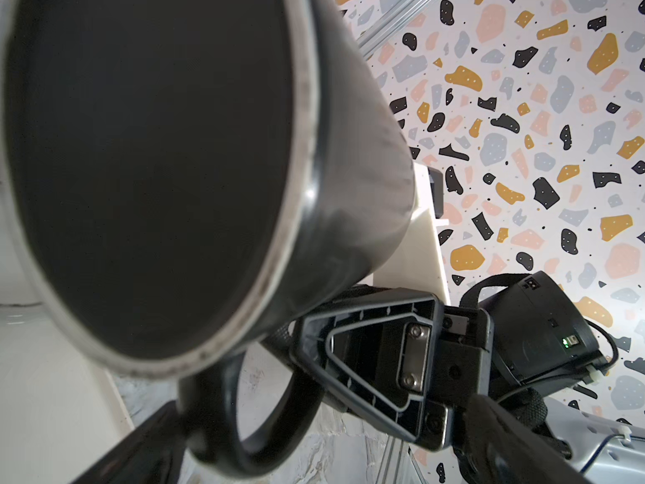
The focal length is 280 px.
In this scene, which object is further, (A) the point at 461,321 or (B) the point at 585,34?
(B) the point at 585,34

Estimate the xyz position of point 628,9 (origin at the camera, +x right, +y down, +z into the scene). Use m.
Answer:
(0.538, -0.381, 0.497)

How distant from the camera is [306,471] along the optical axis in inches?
13.79

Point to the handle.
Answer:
(253, 417)

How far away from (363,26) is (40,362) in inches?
27.67

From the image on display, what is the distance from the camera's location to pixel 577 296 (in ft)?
1.739

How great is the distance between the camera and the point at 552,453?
0.215 feet

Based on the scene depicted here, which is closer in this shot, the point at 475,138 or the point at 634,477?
the point at 634,477

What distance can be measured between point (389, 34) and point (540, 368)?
665mm

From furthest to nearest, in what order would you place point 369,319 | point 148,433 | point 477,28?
point 477,28 > point 369,319 > point 148,433

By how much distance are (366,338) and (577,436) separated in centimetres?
21.1

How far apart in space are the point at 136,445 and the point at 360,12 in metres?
0.700

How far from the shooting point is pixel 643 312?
498 millimetres

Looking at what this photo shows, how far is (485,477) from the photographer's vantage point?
8.0cm

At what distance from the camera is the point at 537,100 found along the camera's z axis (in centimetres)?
54.6

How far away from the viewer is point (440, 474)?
58.0cm

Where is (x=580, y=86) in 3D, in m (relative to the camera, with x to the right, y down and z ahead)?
(0.482, -0.271, 0.524)

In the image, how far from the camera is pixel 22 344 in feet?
0.641
